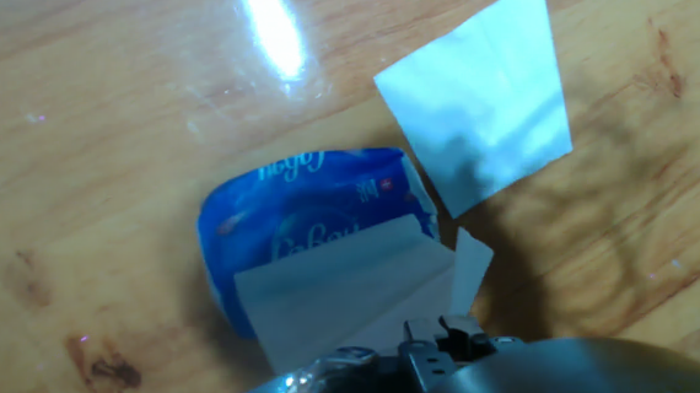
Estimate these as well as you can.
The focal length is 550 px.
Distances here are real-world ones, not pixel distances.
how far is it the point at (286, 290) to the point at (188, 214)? Approx. 93 millimetres
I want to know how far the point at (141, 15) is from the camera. Approx. 352 millimetres
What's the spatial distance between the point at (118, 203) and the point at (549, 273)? Approx. 311 millimetres
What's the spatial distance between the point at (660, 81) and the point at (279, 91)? Approx. 272 millimetres
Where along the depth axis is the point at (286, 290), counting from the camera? Approx. 336 millimetres
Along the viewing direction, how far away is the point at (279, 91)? Approx. 370 millimetres
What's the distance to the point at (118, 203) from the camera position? Approx. 368 millimetres
